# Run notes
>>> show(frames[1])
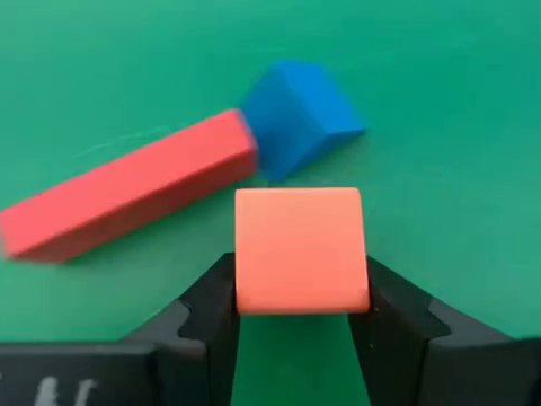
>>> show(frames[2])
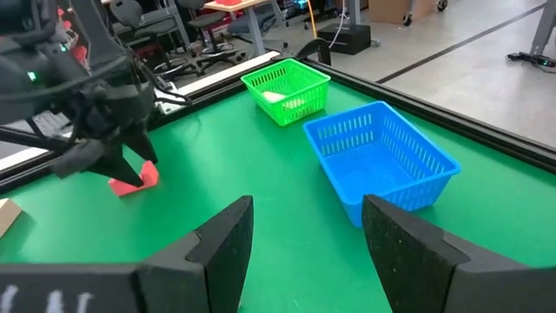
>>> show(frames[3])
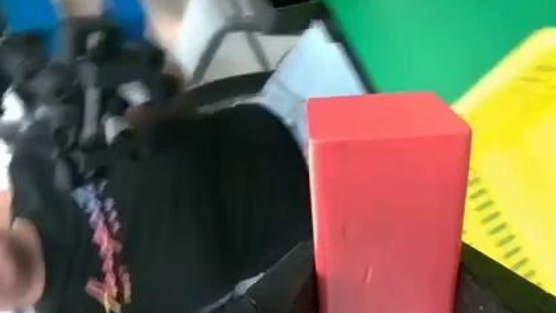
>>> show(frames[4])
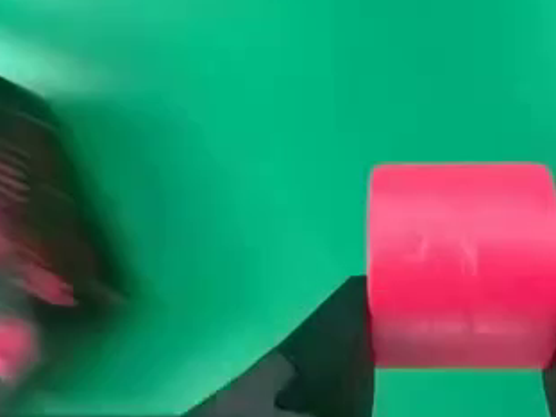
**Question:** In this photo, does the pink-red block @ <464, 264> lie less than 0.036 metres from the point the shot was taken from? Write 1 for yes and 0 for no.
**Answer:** 0

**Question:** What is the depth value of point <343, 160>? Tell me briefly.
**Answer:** Somewhere near 0.187 metres.

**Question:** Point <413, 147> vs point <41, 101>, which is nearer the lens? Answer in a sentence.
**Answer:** That would be point <413, 147>.

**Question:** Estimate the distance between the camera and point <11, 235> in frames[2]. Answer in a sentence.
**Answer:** The camera is 0.403 metres from point <11, 235> in frames[2].

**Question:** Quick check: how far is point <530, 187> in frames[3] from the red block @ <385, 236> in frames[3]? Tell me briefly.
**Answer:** Around 0.164 metres, point to point.

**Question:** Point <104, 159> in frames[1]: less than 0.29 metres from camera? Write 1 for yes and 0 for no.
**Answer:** 1

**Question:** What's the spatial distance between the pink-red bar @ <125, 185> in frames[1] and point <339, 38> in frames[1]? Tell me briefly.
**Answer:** Around 0.094 metres.

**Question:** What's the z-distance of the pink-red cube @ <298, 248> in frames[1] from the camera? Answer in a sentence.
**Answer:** I'd estimate 0.085 metres.

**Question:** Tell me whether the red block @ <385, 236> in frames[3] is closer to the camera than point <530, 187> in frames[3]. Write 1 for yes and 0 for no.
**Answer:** 1

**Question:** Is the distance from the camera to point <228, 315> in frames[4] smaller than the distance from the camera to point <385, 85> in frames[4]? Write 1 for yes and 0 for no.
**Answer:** 0

